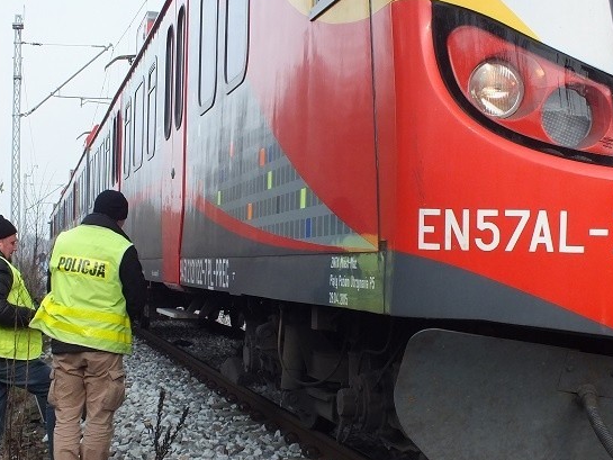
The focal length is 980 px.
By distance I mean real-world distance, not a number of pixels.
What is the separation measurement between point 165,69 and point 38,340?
367 centimetres

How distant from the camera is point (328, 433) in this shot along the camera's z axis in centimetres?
604

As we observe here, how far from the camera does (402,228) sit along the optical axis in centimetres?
288

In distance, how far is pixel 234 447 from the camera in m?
5.90

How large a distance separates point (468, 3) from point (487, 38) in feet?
0.40

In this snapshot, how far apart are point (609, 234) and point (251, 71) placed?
2.57 metres

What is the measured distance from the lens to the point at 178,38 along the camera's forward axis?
25.2ft

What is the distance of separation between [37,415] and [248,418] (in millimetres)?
1549

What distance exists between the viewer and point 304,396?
5486mm

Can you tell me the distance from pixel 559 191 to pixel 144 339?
34.6 ft

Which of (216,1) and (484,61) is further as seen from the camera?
(216,1)

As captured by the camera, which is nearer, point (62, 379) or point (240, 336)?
point (62, 379)

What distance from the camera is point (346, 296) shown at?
3325mm

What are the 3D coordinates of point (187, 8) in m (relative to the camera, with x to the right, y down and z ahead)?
(-0.87, -1.61, 7.20)

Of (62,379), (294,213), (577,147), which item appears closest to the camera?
(577,147)

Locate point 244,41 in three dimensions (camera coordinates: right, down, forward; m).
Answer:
(-0.32, -0.98, 5.12)

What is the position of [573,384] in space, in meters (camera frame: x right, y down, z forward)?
(0.83, 0.48, 3.11)

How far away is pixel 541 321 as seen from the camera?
110 inches

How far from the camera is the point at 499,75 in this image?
9.32 feet

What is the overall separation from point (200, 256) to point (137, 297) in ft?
3.78

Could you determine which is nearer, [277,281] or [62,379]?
[277,281]

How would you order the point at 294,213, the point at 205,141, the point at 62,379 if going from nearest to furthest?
the point at 294,213 < the point at 62,379 < the point at 205,141

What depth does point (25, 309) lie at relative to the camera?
5.02 meters
